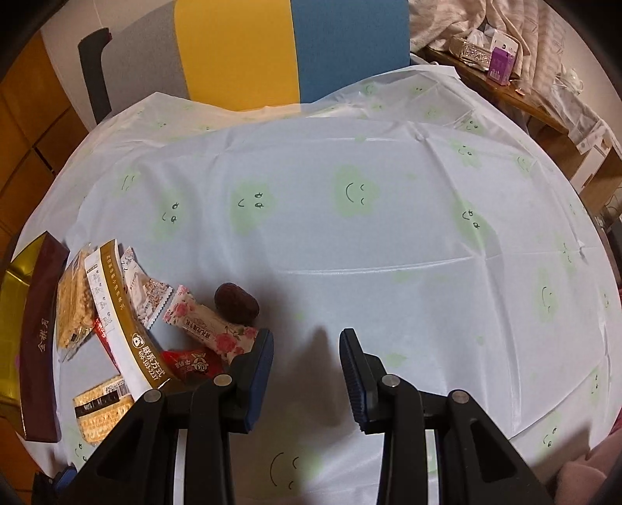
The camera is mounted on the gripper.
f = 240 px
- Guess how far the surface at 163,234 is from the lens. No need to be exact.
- Around 20 cm.
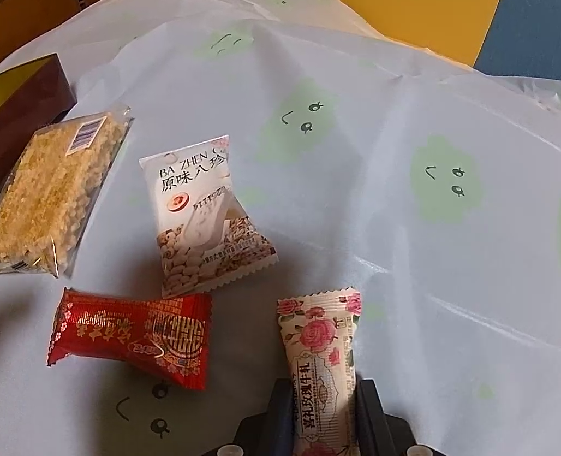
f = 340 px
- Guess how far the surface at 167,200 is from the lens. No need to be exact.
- Around 15 cm.
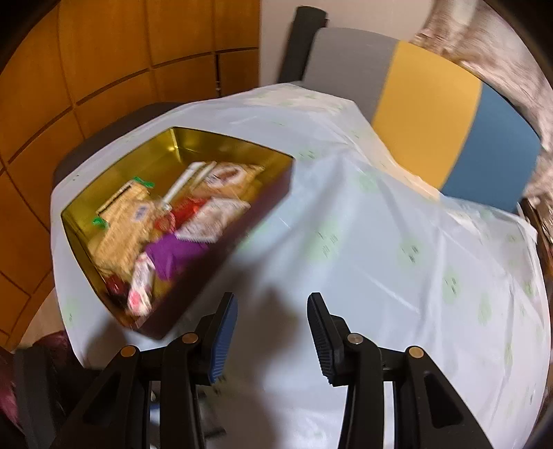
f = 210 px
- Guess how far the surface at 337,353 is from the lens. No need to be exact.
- Around 7 cm.
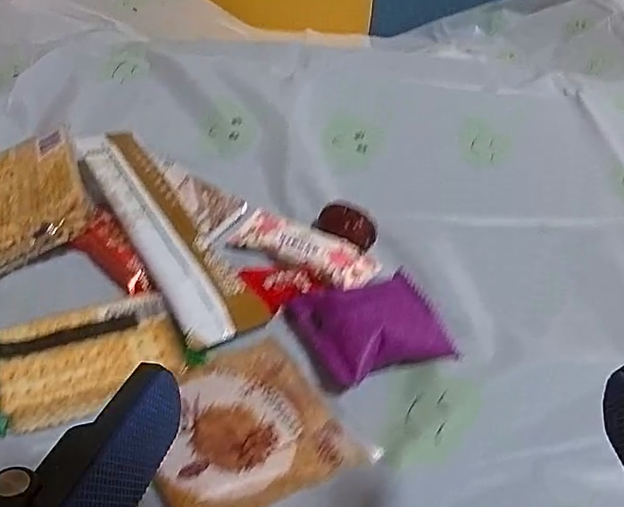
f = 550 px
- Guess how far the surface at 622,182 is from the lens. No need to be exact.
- Around 35 cm.
